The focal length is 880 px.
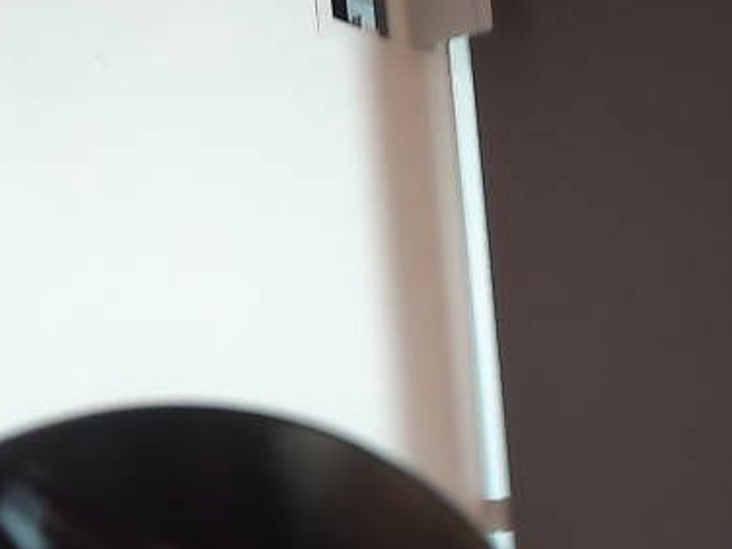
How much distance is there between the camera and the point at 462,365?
61.2cm

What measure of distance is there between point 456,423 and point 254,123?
10.18 inches

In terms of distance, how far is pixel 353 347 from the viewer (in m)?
0.504

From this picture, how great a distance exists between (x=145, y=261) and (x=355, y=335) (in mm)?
161

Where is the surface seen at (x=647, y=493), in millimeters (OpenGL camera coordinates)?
(172, -134, -540)

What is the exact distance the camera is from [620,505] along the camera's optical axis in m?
0.550

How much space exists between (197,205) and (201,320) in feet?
0.175

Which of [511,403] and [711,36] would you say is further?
[511,403]

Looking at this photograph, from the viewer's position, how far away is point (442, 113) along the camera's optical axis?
2.059 feet

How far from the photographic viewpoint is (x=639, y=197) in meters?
0.542

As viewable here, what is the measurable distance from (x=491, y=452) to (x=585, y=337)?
12.1cm

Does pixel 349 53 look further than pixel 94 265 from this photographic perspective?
Yes

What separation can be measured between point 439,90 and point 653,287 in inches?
7.92

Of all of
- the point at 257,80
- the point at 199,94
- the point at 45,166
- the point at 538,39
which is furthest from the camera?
the point at 538,39

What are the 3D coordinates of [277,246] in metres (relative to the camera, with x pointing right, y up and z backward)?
(-0.046, 0.014, -0.455)

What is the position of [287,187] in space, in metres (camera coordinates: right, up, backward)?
(-0.042, 0.045, -0.469)

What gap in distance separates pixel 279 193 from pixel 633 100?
227 mm

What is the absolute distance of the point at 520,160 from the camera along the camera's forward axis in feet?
1.931

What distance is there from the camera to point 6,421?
1.027 feet

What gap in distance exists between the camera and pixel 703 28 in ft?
1.706

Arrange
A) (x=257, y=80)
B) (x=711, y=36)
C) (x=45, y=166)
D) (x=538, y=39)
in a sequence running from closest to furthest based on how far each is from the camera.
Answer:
(x=45, y=166)
(x=257, y=80)
(x=711, y=36)
(x=538, y=39)

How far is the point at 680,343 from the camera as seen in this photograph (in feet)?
1.731
